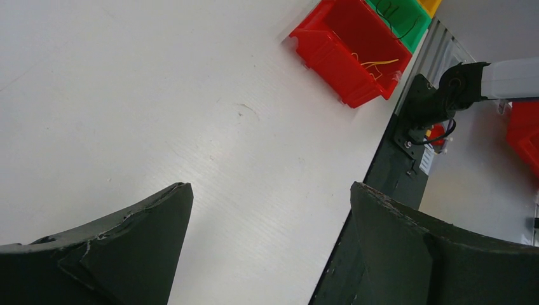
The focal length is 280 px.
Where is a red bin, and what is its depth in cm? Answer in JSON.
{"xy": [363, 52], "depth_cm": 50.7}
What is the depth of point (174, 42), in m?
0.38
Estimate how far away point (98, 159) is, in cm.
31.0
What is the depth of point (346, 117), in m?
0.48
